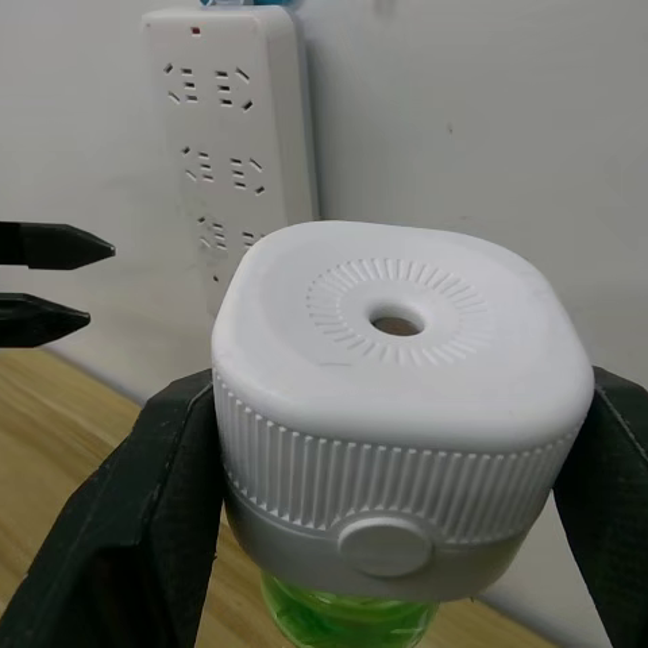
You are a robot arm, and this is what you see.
[request] What's the depth of the white mosquito repellent heater at (404, 381) in this frame?
[A] 6.8 cm [B] 4.2 cm [C] 11.1 cm
[reply] A
[request] i wonder if the white mosquito repellent heater at (404, 381) is wider than 8 cm
[A] Yes [B] No
[reply] B
